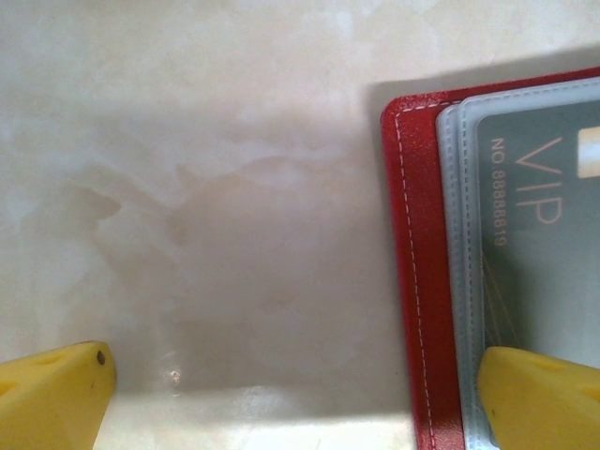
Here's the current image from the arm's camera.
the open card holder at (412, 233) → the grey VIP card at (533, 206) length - 2.8 cm
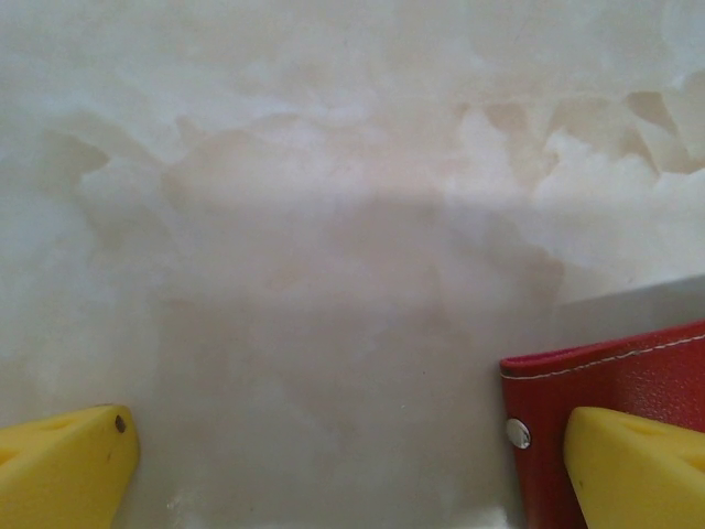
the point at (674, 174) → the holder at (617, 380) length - 5.4 cm
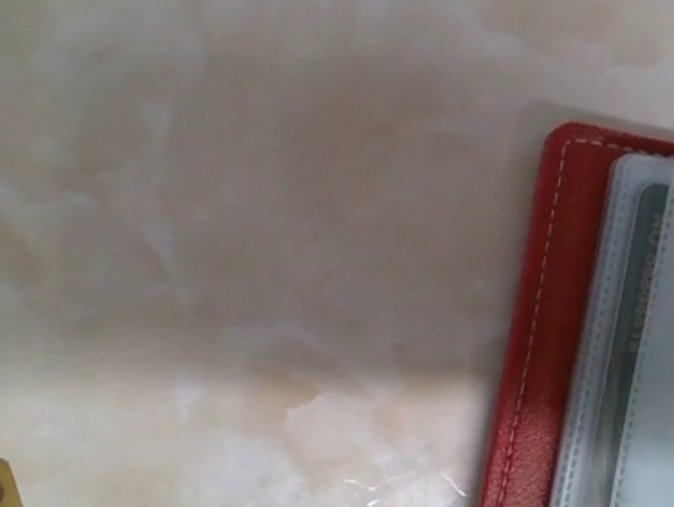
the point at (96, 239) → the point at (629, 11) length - 10.9 cm
